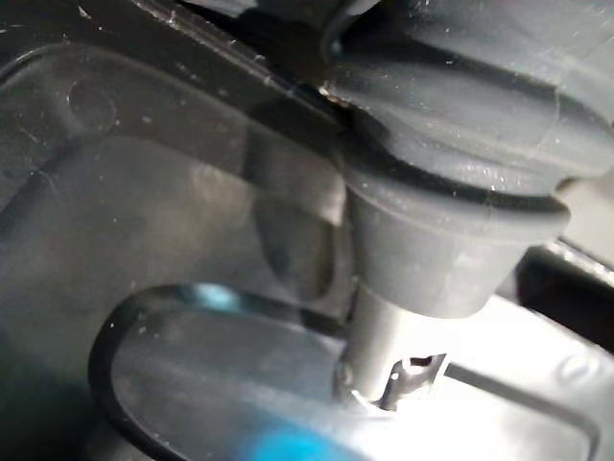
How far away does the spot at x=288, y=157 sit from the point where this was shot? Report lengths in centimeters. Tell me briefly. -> Seen from the camera, the spot at x=288, y=157 lies at a depth of 13.5 cm.
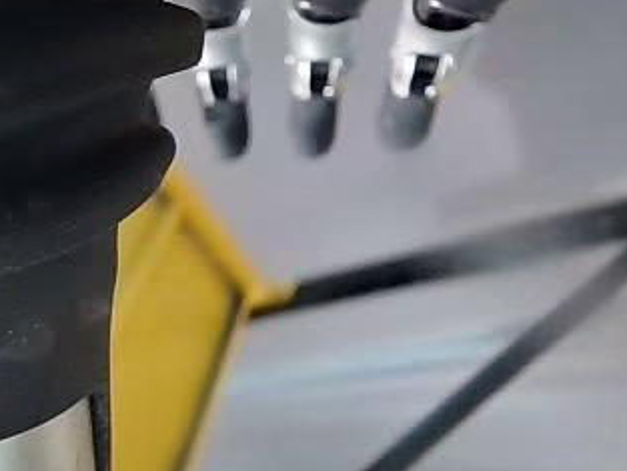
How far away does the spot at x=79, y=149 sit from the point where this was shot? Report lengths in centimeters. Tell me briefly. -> Seen from the camera, the spot at x=79, y=149 lies at a depth of 6.0 cm.
